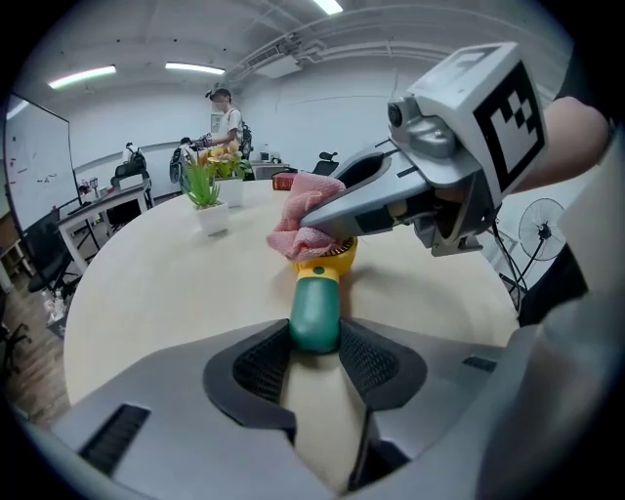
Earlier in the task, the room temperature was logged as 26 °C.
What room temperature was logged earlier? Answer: 26 °C
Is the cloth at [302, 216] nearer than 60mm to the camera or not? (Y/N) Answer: N
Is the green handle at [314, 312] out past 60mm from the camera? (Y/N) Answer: Y
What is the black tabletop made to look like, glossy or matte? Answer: The tabletop is not black; it's pale cream.
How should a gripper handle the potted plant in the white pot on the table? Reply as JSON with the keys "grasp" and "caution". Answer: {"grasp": "hold the white pot by its sides", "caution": "keep it upright and avoid crushing the leaves"}
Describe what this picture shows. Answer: Two grippers work over a pale round table, one holding a green-handled object with a yellow head and the other pressing a pink cloth against it, with potted plants and a person in the room behind.
